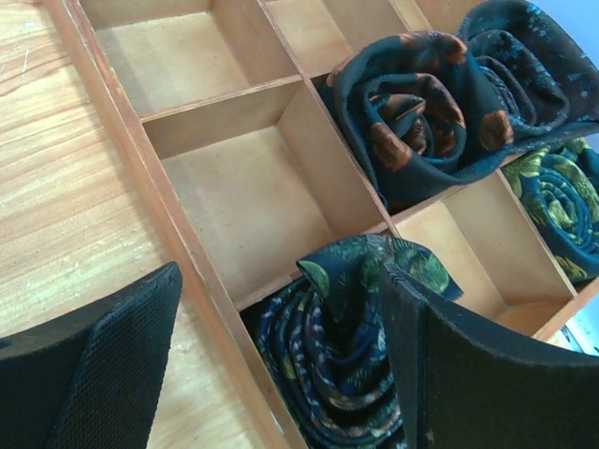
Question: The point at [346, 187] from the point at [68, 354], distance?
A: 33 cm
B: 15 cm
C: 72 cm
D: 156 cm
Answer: B

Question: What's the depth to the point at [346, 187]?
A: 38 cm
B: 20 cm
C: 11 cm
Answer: B

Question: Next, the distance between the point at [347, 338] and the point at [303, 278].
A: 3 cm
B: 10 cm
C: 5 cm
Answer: A

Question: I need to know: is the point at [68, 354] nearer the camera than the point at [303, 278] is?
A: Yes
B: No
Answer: A

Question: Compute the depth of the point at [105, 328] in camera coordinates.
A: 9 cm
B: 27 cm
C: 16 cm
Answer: A

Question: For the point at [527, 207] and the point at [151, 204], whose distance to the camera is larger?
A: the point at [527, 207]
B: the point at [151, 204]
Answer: A

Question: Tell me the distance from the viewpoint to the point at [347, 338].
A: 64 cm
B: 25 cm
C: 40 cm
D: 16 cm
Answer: D

